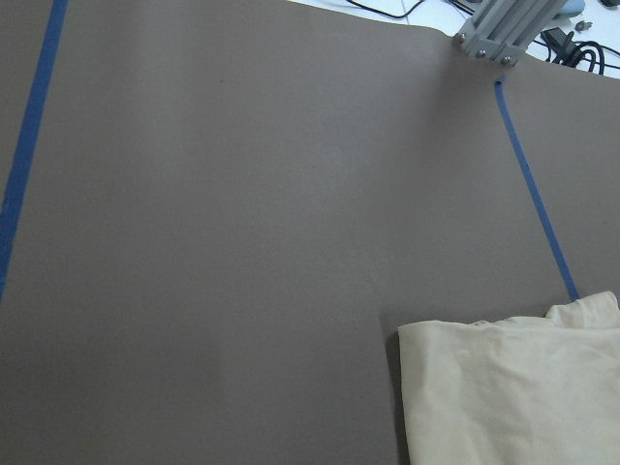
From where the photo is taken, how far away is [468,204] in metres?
0.371

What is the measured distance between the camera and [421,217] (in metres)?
0.349

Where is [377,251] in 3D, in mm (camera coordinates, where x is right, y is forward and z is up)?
(48, 322, -12)

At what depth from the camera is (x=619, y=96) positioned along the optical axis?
0.532m

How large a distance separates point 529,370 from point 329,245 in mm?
163

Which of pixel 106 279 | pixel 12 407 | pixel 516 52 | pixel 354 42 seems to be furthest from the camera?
pixel 516 52

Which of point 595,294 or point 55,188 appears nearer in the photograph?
point 55,188

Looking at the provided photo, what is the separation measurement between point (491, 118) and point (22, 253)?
1.312 ft

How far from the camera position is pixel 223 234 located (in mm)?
289

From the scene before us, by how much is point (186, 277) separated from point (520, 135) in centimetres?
34.7

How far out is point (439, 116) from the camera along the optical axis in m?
0.411

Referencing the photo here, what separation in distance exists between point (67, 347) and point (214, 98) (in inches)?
7.87

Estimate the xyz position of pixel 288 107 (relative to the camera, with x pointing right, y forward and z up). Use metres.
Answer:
(-0.018, 0.358, 0.102)

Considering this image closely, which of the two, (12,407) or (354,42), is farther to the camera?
(354,42)

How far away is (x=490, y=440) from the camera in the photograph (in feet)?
0.922

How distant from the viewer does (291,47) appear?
0.390 m

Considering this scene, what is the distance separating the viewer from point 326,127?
14.22 inches

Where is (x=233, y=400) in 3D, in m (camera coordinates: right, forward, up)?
(-0.042, 0.246, -0.090)

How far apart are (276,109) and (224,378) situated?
0.676 feet

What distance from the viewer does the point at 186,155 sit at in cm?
30.7

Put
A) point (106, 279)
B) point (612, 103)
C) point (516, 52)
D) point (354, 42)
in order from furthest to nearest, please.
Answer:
point (612, 103)
point (516, 52)
point (354, 42)
point (106, 279)

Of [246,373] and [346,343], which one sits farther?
[346,343]

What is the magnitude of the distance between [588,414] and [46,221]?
0.372 meters
